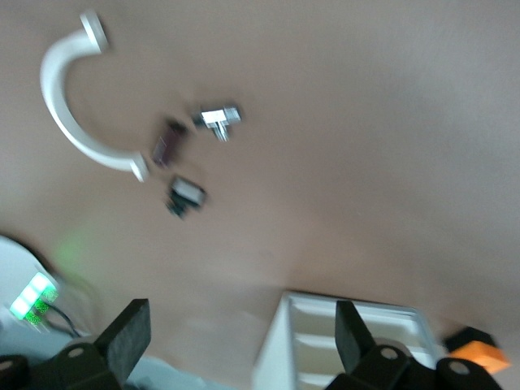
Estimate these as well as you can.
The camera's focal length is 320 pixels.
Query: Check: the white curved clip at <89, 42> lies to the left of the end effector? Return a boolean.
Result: True
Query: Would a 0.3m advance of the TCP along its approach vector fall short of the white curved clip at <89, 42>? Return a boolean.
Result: False
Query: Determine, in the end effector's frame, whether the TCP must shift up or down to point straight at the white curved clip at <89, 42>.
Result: Up
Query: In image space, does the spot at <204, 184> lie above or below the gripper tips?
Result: Above
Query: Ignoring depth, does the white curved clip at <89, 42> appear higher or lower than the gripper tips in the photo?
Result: Higher
